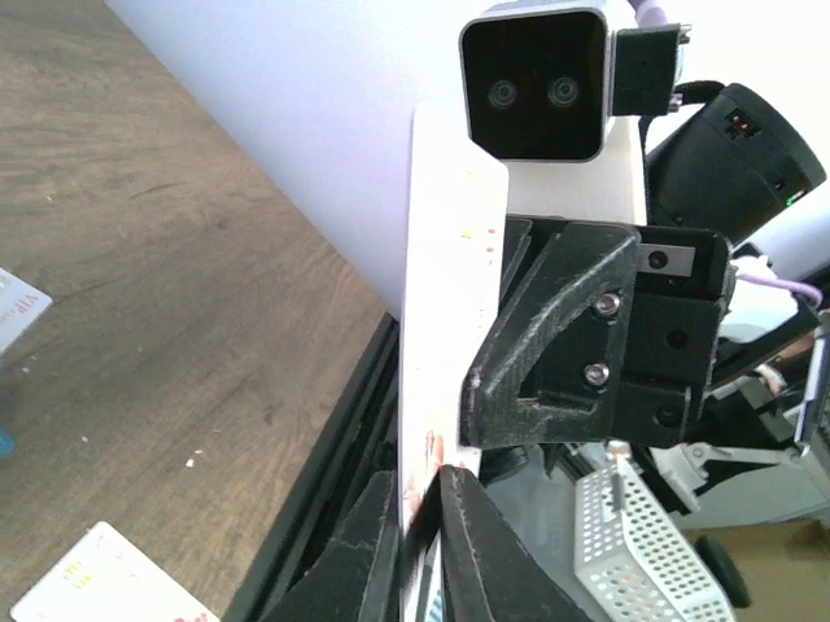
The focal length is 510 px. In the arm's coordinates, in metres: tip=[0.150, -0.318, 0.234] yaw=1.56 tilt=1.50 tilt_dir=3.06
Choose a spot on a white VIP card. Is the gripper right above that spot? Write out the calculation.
White VIP card: at (105, 582)
Going straight down, the gripper lands at: (423, 500)
Error right in the image: about 0.011 m, after correcting for the viewing angle (in raw pixels, the point is left of the landing spot)
Error up in the image: about 0.081 m, after correcting for the viewing angle (in raw pixels, the point is below the landing spot)
Image right, in the arm's axes = (cos(yaw), sin(yaw)) = (cos(1.56), sin(1.56)) = (0.011, 1.000)
Image up, in the arm's axes = (-sin(yaw), cos(yaw)) = (-1.000, 0.011)
Move = error right * image right + error up * image up = 0.011 * (0.011, 1.000) + 0.081 * (-1.000, 0.011) = (-0.081, 0.012) m
Target = tip + move = (0.150, -0.318) + (-0.081, 0.012) = (0.069, -0.306) m
Length of the move = sqrt((-0.081)^2 + 0.012^2) = 0.082 m
Lined up (within 0.02 m)? 0.082 >= 0.02, so no
